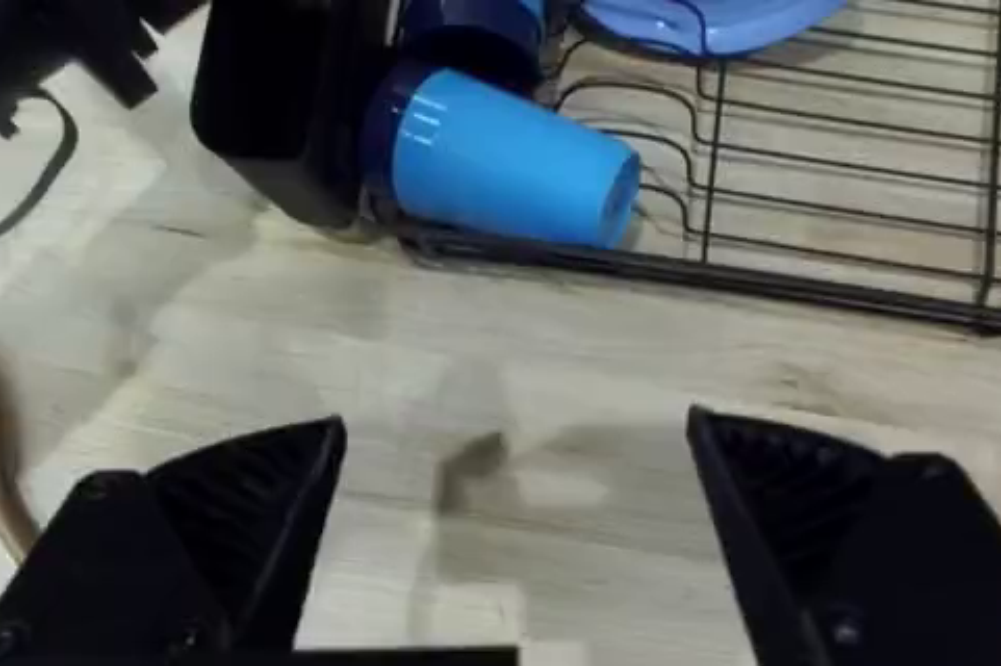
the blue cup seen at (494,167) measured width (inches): 2.5
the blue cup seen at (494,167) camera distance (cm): 34.8
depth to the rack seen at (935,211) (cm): 44.7
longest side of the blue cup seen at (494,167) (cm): 13.3
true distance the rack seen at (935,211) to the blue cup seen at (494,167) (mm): 276
